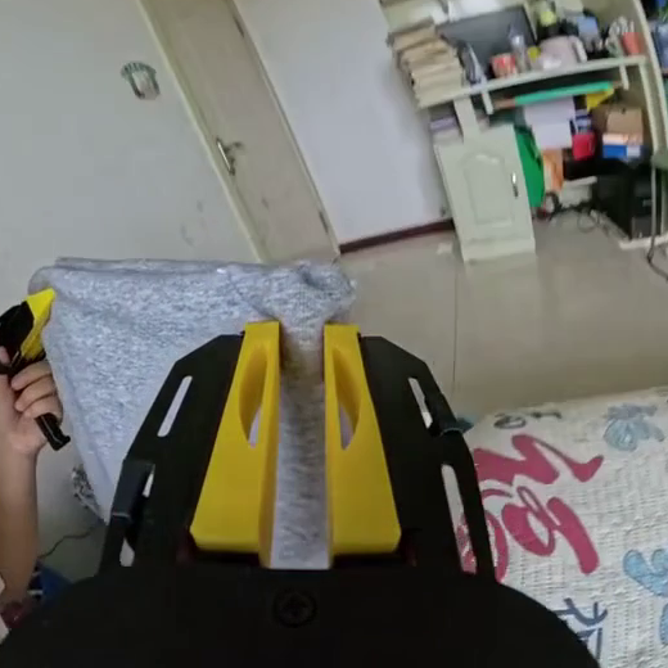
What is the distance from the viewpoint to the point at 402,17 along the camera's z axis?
219.8cm

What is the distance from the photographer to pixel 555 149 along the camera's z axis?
2205mm

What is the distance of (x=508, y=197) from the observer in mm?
2284

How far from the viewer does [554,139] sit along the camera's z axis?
2.15 m

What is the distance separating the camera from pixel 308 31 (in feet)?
8.08

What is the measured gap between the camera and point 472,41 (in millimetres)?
1968
